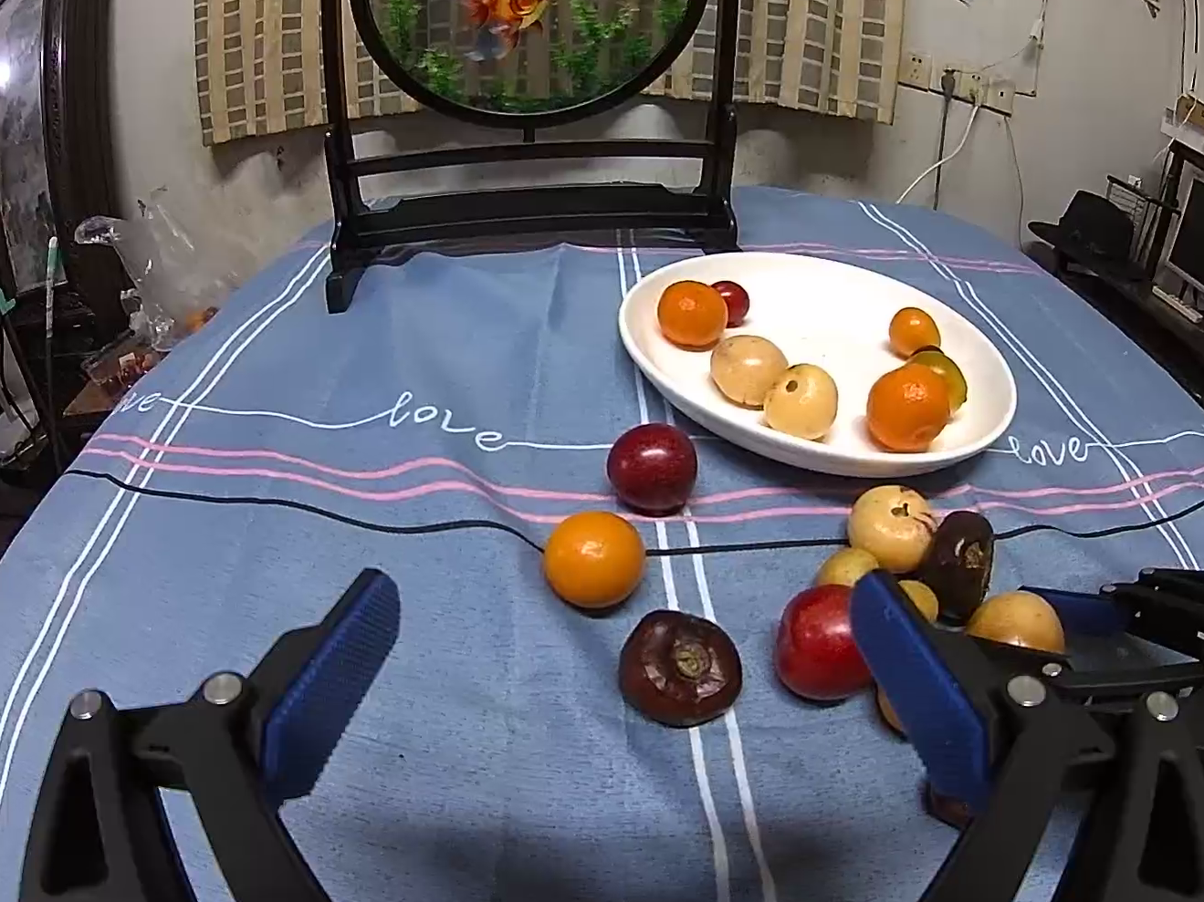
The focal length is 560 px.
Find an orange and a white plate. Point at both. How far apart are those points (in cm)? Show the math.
Orange: pixel (594, 555), depth ≈ 19.6 cm
White plate: pixel (828, 312), depth ≈ 40.0 cm
Offset across the image ≈ 20.8 cm
Depth offset = 40.0 - 19.6 = 20.4 cm
Distance = sqrt(offset across the image^2 + depth offset^2) = sqrt(20.8^2 + 20.4^2) = 29.1 cm
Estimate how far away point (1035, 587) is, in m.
0.200
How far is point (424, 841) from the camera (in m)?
0.127
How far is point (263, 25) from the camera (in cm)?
73.1
